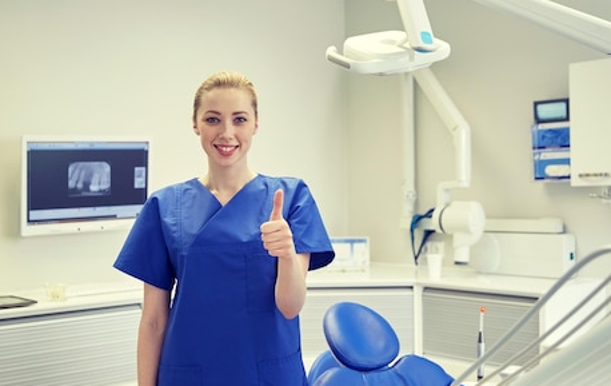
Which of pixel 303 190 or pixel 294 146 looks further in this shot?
pixel 294 146

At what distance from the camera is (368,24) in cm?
437

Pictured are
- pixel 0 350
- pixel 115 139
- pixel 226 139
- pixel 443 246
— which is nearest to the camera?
pixel 226 139

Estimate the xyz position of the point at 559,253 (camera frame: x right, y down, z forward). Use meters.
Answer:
(1.01, 0.24, 3.40)

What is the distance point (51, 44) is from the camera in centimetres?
344

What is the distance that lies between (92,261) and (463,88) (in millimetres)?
1793

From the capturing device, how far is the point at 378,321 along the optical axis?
6.75 ft

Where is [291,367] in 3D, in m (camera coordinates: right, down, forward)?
(-0.03, 0.40, 1.98)

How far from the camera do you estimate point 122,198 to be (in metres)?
3.44

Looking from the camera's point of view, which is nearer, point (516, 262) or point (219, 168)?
point (219, 168)

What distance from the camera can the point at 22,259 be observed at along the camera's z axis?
3.34 meters

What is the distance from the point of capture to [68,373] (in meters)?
2.97

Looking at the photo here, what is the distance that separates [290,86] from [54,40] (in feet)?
4.00

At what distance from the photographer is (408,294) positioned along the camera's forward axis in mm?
3494

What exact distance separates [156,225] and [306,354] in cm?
162

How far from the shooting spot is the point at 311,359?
346 centimetres

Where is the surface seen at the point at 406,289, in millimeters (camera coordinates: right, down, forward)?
(409, 390, 3499)

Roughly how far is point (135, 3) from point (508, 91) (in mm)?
1637

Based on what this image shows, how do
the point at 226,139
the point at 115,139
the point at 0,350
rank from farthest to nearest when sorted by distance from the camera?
the point at 115,139
the point at 0,350
the point at 226,139

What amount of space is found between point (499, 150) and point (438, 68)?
0.54m

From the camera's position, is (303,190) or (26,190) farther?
(26,190)

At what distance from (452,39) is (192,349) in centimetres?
247

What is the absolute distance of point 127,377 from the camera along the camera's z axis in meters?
3.11
